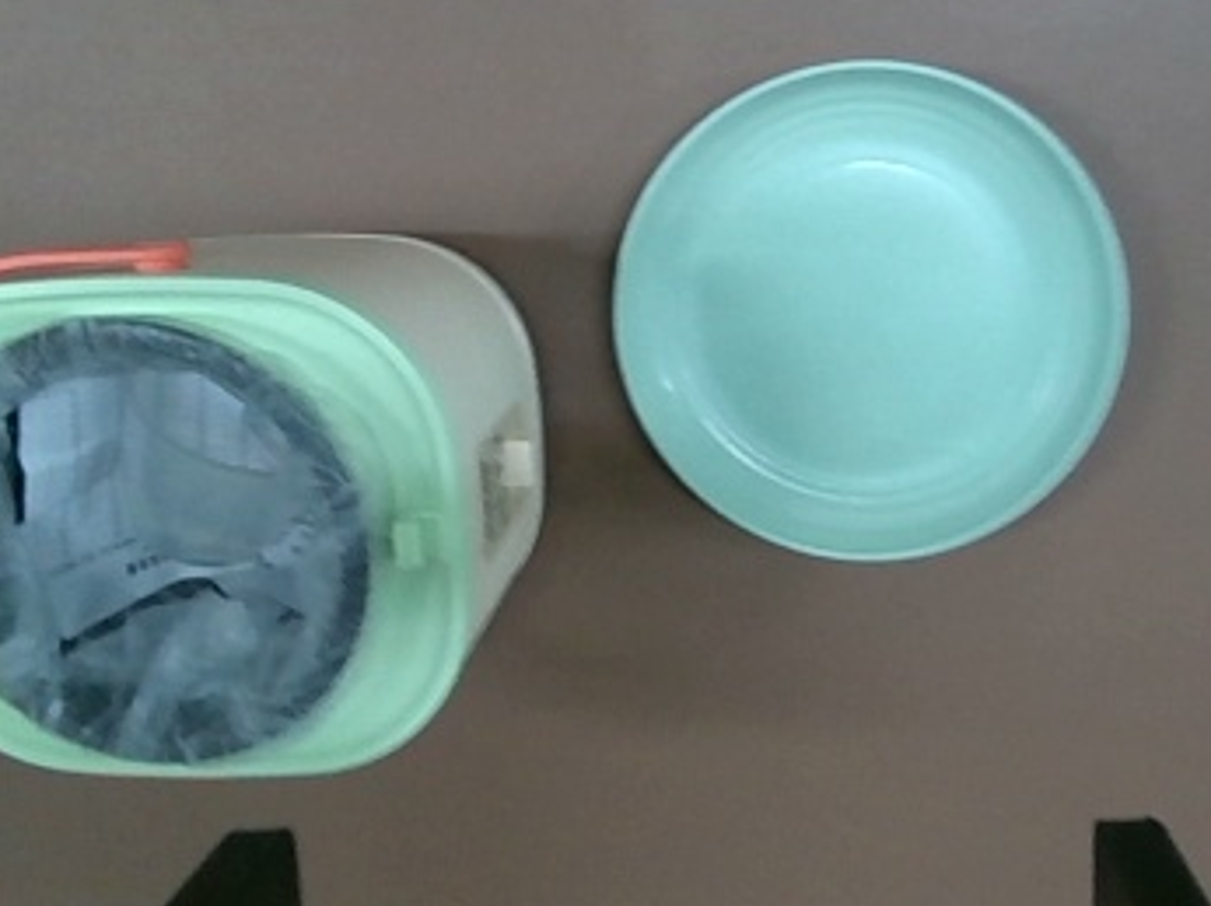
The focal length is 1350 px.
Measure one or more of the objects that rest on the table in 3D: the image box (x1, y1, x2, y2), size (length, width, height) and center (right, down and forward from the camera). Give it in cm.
1. turquoise plate: [612, 63, 1130, 560]; [19.7, 19.2, 2.0]; [10.5, -5.5, 52.9] cm

